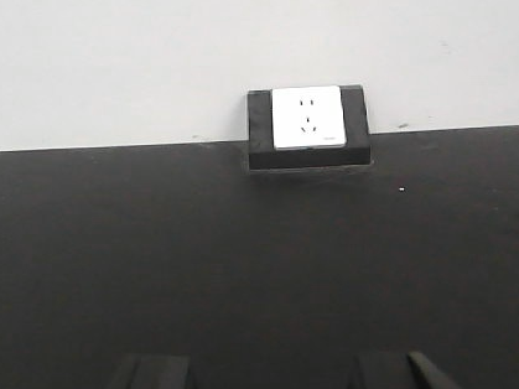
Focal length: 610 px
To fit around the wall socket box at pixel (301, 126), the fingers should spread 14.4 centimeters.
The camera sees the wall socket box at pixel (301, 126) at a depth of 74.5 centimeters.
